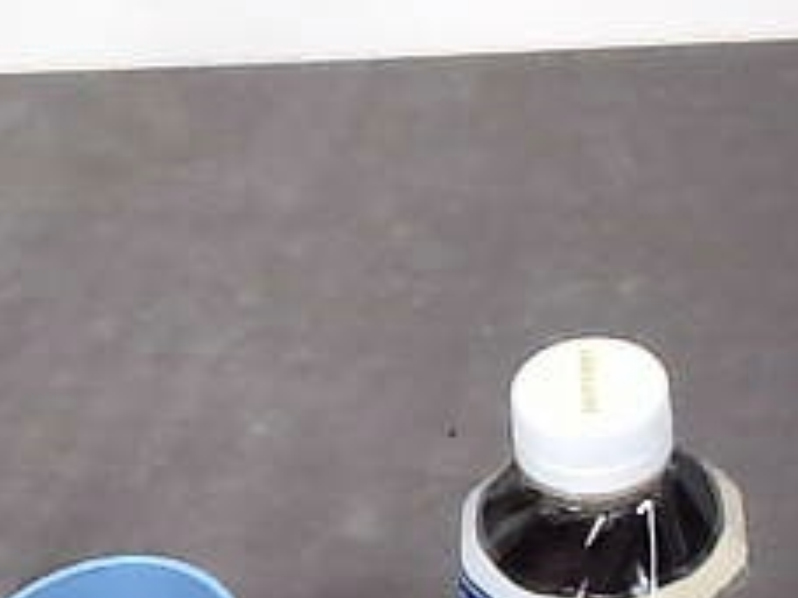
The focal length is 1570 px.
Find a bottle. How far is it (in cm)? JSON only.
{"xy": [603, 547], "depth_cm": 31.4}
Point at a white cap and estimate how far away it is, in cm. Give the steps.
Pixel: (589, 403)
Opposite edges: (512, 416), (670, 416)
Size in the image = 670 − 512 = 158 px
Actual size ≈ 3.0 cm
Distance from the camera = focal length × actual size / size in the image = 1570 × 3.0 / 158 = 29.8 cm
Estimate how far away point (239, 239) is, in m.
0.735
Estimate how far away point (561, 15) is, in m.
0.783
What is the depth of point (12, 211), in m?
0.790
